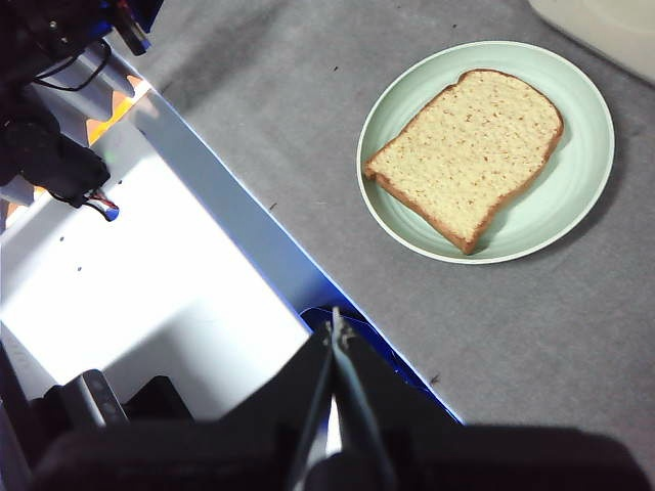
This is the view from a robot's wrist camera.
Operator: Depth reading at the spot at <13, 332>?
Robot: around 49.0 cm
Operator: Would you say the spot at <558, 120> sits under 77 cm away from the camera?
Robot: yes
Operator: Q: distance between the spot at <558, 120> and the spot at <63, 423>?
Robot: around 43.7 cm
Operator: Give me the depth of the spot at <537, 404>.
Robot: around 33.1 cm
